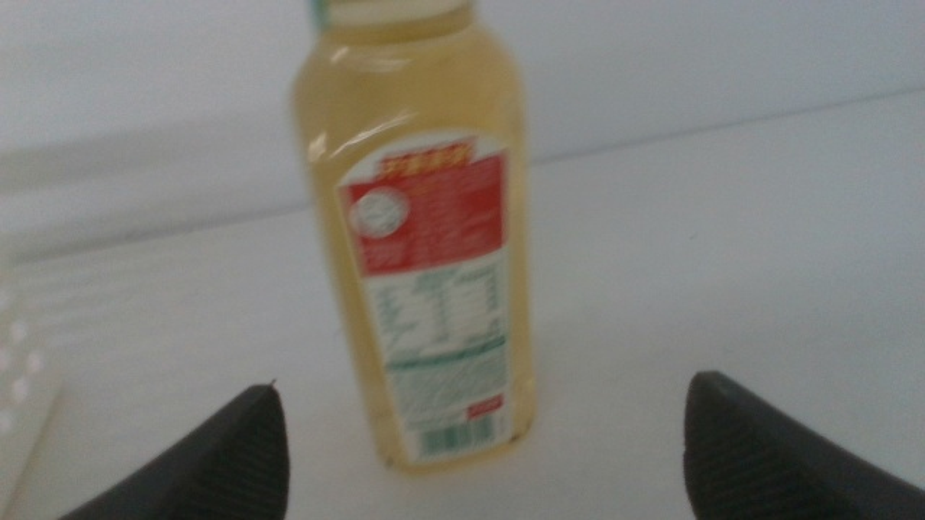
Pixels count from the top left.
<question>Left of the end effector or right of it, where's the yellow plastic juice bottle? Answer in a sentence.</question>
<answer>For the yellow plastic juice bottle, it's left.</answer>
<question>Find the gripper-frame vertical offset from the pointing axis to the yellow plastic juice bottle. (Unit: inches) A rough figure will do. Answer in a sentence.</question>
<answer>I'd say 2 inches up.</answer>
<question>what is distance of the yellow plastic juice bottle to the camera
(Unit: inches) A rough figure will do. Tell me briefly.</question>
<answer>6 inches.</answer>
